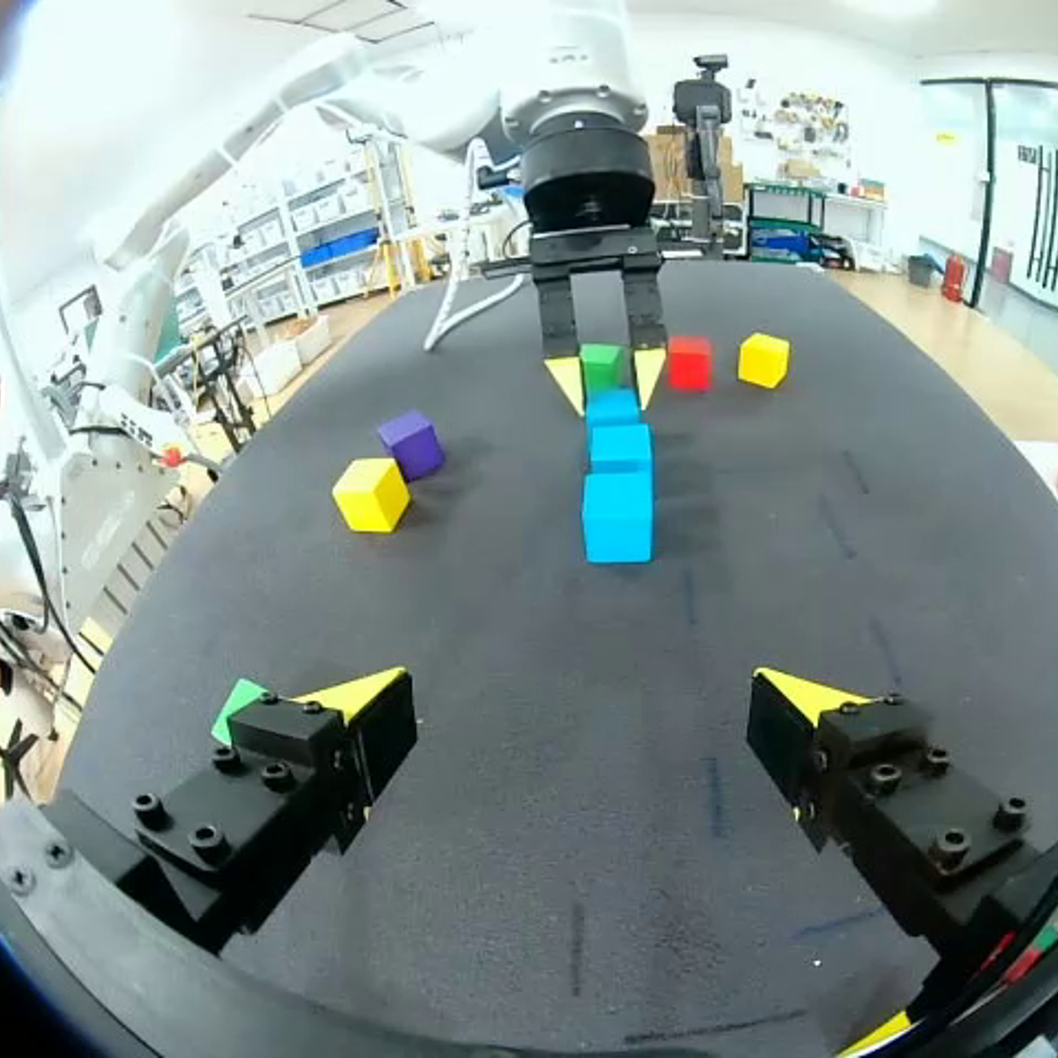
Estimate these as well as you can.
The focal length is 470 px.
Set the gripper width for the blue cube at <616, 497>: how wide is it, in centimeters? Around 2.9cm, I'd say.
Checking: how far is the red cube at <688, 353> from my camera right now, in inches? Roughly 12.5in.
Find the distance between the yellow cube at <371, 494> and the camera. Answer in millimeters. Somewhere near 226mm.
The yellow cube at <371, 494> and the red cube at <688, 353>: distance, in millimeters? They're about 232mm apart.
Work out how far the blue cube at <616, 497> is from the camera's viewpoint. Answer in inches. It's about 8.1in away.
